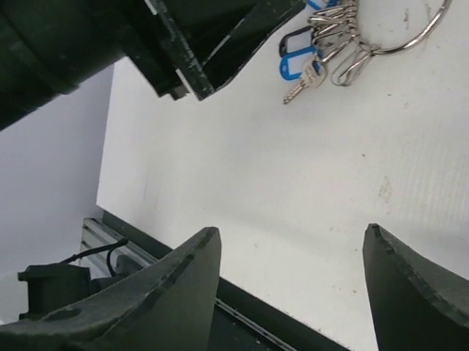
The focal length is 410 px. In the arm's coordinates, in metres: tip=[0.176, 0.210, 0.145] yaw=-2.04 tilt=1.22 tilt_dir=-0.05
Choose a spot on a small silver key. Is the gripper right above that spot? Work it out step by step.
Small silver key: at (315, 70)
Spot straight below the gripper: (461, 237)
Error right in the picture ≈ -0.112 m
Error up in the picture ≈ 0.138 m
Picture right, in the arm's axes = (cos(yaw), sin(yaw)) = (cos(-2.04), sin(-2.04)) = (-0.452, -0.892)
Picture up, in the arm's axes = (-sin(yaw), cos(yaw)) = (0.892, -0.452)
Move = error right · picture right + error up · picture up = -0.112 · (-0.452, -0.892) + 0.138 · (0.892, -0.452) = (0.174, 0.038) m
Goal = tip + move = (0.176, 0.210) + (0.174, 0.038) = (0.350, 0.248) m
Distance to move = √(0.174² + 0.038²) = 0.178 m
Lined up (within 0.02 m)? 0.178 ≥ 0.02, so no
